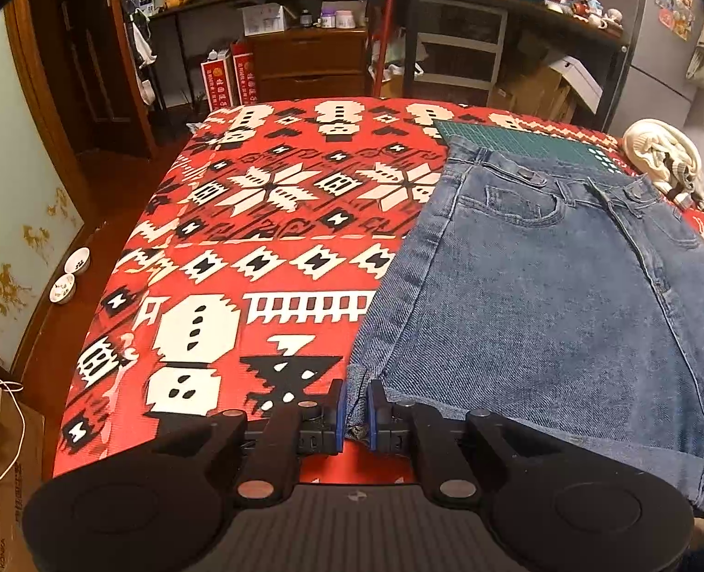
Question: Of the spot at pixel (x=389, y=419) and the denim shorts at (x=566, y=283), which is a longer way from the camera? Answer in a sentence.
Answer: Given the spot at pixel (x=389, y=419) and the denim shorts at (x=566, y=283), the farther one from the lens is the denim shorts at (x=566, y=283).

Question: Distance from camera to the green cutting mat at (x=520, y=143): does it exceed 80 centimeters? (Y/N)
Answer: N.

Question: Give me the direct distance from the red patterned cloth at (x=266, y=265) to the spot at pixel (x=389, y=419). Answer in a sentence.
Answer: The direct distance between the red patterned cloth at (x=266, y=265) and the spot at pixel (x=389, y=419) works out to 17.1 centimeters.

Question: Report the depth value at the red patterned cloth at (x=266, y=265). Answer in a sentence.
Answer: The red patterned cloth at (x=266, y=265) sits 24.8 centimeters from the camera.

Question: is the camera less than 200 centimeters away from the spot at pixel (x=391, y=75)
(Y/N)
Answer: Y.

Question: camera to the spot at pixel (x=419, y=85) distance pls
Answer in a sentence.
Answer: Relative to the camera, the spot at pixel (x=419, y=85) sits at a depth of 146.0 centimeters.

